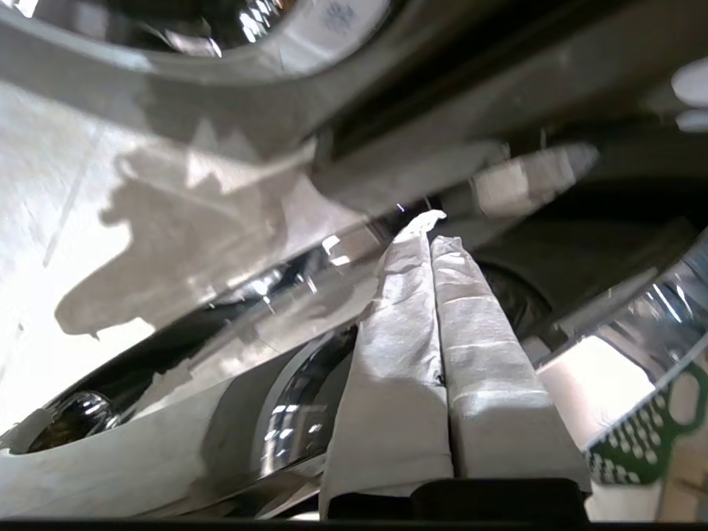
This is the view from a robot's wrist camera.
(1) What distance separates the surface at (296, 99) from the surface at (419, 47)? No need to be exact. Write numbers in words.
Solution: twenty-two centimetres
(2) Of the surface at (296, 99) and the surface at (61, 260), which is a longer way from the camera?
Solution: the surface at (61, 260)
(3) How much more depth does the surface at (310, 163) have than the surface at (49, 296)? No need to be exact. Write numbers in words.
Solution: fourteen centimetres
